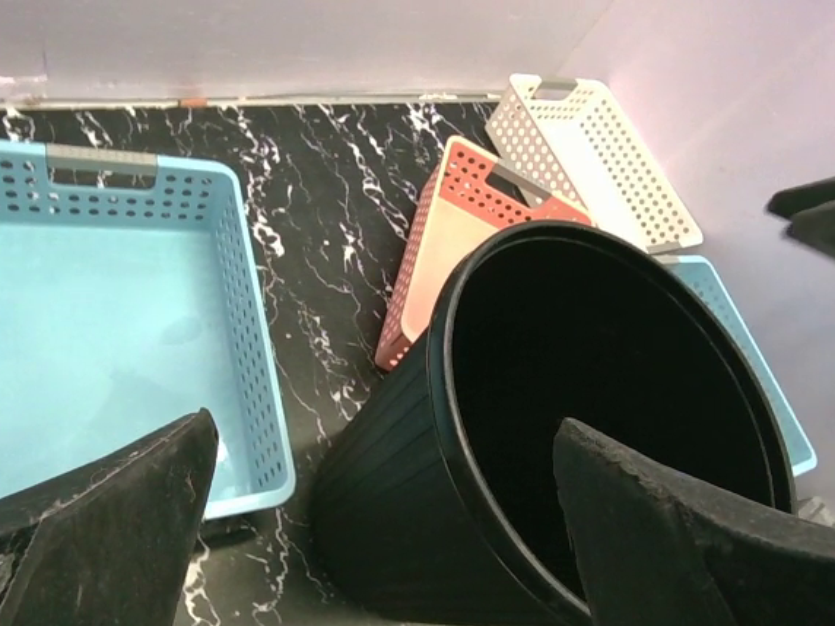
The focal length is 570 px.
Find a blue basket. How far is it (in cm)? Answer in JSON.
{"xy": [695, 270], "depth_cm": 76.8}
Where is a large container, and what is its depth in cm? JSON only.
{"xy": [435, 511], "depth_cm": 28.3}
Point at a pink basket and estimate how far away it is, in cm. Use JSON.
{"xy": [462, 210], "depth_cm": 72.1}
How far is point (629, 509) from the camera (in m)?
0.100
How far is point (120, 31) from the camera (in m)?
0.530
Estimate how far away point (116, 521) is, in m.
0.095
